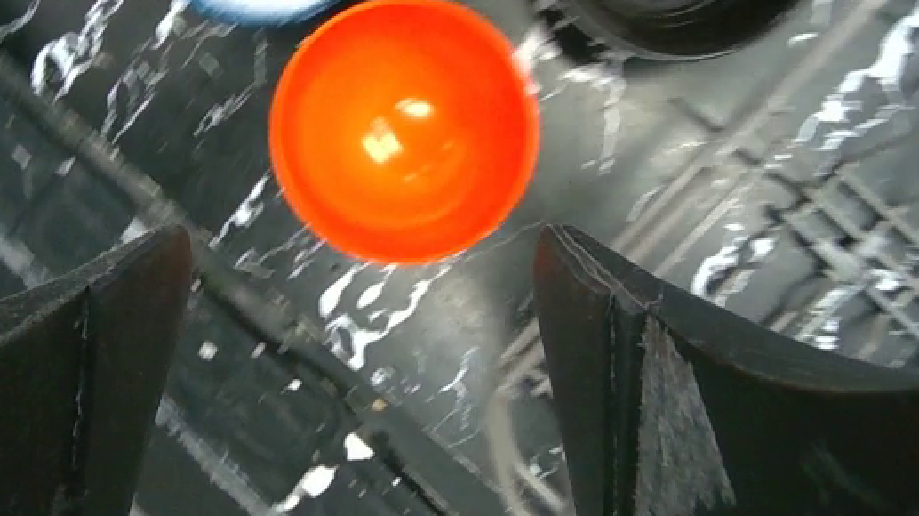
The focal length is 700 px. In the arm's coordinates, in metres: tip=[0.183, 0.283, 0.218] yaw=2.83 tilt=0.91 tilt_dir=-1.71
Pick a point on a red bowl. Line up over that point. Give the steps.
Red bowl: pixel (402, 127)
Going straight down, the gripper lands at: (451, 198)
Gap right in the picture ≈ -0.024 m
Gap up in the picture ≈ 0.032 m
Picture right, in the arm's axes = (cos(yaw), sin(yaw)) = (cos(2.83), sin(2.83)) = (-0.952, 0.307)
Picture up, in the arm's axes = (-sin(yaw), cos(yaw)) = (-0.307, -0.952)
Move = gap right × picture right + gap up × picture up = -0.024 × (-0.952, 0.307) + 0.032 × (-0.307, -0.952) = (0.013, -0.038) m
Goal = tip + move = (0.183, 0.283) + (0.013, -0.038) = (0.196, 0.245) m
Length of the move = √(0.013² + (-0.038)²) = 0.040 m
Lined up to begin with (within 0.02 m)? 0.040 ≥ 0.02, so no
